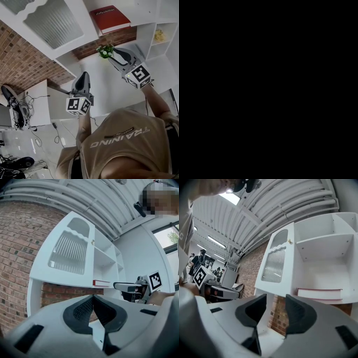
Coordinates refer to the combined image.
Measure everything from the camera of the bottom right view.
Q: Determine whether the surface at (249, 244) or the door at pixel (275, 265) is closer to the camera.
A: door at pixel (275, 265)
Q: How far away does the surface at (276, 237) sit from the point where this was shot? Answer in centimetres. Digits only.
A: 49.2
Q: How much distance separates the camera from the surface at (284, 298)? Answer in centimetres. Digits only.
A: 50.0
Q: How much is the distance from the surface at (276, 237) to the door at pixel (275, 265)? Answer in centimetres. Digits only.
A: 33.5
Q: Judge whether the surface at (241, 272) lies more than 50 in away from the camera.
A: yes
